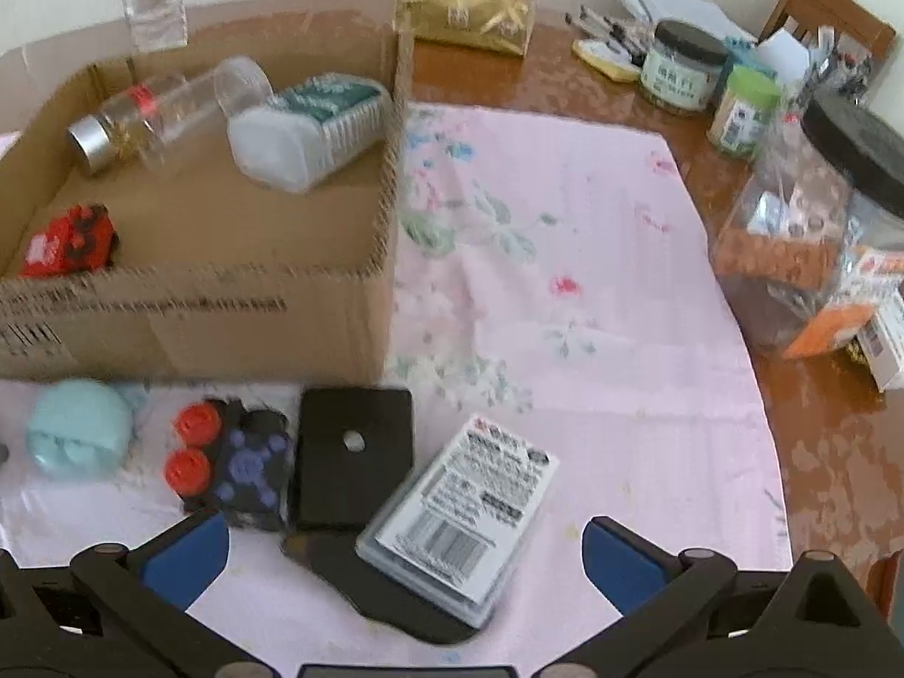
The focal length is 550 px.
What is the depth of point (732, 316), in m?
0.289
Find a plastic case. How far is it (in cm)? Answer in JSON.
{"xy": [448, 534], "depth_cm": 19.9}
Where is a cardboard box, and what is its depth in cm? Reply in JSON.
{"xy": [234, 277], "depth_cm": 18.7}
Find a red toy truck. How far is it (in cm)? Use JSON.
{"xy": [78, 241], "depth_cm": 24.3}
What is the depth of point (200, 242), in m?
0.284
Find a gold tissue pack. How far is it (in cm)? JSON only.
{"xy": [464, 10], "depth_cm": 42.1}
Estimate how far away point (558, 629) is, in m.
0.202
